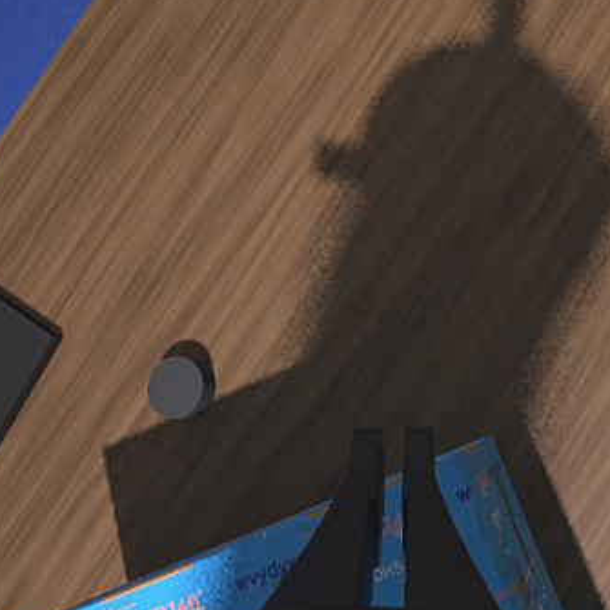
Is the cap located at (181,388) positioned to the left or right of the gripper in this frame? left
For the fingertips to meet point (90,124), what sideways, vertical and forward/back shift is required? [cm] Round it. left by 16 centimeters, up by 0 centimeters, forward by 22 centimeters
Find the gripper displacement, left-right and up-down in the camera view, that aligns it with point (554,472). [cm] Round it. right by 5 centimeters, down by 9 centimeters
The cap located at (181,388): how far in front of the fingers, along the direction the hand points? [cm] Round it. about 13 centimeters
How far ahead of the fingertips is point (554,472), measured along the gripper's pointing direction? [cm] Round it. about 10 centimeters
